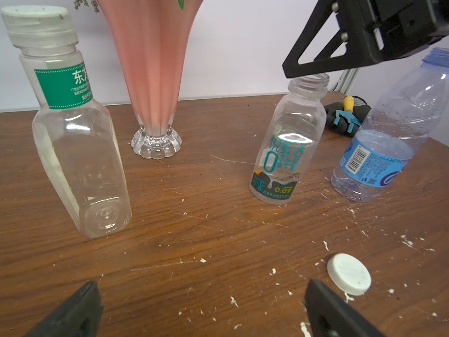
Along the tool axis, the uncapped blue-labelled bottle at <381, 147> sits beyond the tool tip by one hundred eighty-nine millimetres.
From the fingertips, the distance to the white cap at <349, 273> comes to two hundred nineteen millimetres.
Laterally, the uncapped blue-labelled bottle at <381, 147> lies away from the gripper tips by two hundred thirty-eight millimetres right.
